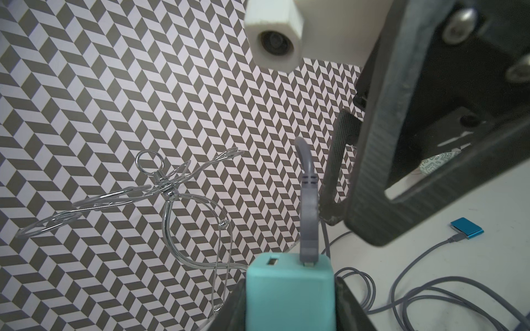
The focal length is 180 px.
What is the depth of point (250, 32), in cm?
9.8
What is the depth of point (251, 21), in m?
0.09
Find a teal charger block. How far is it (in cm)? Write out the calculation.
Position in the image: (289, 290)
Edges: (246, 291), (334, 291)
Apparent size = 334 - 246 = 88 px
Real size ≈ 3.6 cm
Distance = focal length × real size / apparent size = 180 × 3.6 / 88 = 7.4 cm
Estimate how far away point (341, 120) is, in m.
0.12
